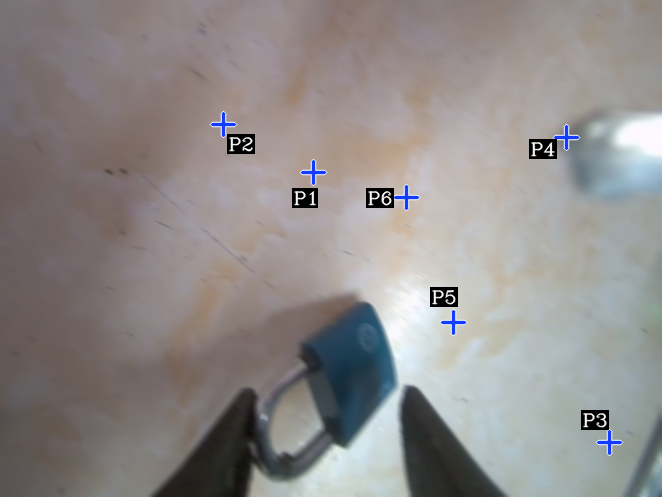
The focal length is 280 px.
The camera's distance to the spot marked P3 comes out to one hundred forty-eight millimetres.
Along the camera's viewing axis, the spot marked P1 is one hundred twenty-four millimetres out.
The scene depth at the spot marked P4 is one hundred forty-four millimetres.
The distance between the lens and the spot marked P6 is one hundred thirty-one millimetres.
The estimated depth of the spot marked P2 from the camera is one hundred eighteen millimetres.
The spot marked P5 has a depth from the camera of one hundred thirty-four millimetres.
